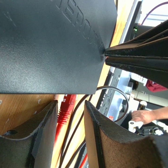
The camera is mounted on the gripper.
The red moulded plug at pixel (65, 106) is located 1.4 cm from the end effector's fingertips.
